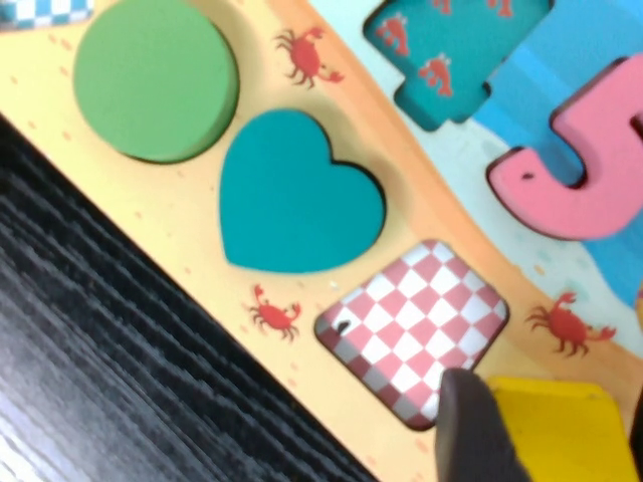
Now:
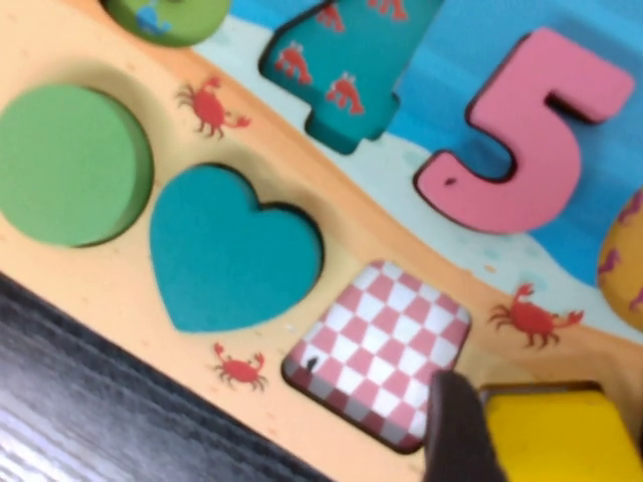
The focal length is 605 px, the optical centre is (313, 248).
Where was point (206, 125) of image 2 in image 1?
[299, 72]
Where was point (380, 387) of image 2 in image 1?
[403, 363]
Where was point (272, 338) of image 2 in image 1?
[313, 292]
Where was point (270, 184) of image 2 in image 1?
[348, 143]
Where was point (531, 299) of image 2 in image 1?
[571, 308]
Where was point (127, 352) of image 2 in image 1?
[163, 277]
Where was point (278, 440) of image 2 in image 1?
[296, 393]
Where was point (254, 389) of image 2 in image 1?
[284, 337]
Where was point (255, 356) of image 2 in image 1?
[292, 306]
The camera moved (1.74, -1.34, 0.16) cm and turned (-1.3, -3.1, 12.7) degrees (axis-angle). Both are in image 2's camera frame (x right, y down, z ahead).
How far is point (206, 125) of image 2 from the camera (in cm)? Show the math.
Match in image 1: (299, 72)
Lens distortion: small
Corrected for the turn = (299, 72) rotated by (1.3, 3.1, -12.7) degrees = (291, 61)
Parallax in x = 291 − 206 = 85 px
Pixels from centre = 291 − 313 = -22 px
Depth = (focal length × move right − pixels from centre × move ahead) ÷ parallax = (605 × 1.74 − (-22) × 0.16) ÷ 85 = (1052.7 − (-3.52)) ÷ 85 = 1056.22 ÷ 85 = 12.4 cm
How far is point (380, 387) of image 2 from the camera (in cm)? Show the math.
Match in image 1: (403, 363)
Lens distortion: small
Corrected for the turn = (403, 363) rotated by (1.3, 3.1, -12.7) degrees = (458, 324)
Parallax in x = 458 − 380 = 78 px
Pixels from centre = 458 − 313 = 145 px
Depth = (focal length × move right − pixels from centre × move ahead) ÷ parallax = (605 × 1.74 − 145 × 0.16) ÷ 78 = (1052.7 − 23.2) ÷ 78 = 1029.5 ÷ 78 = 13.2 cm
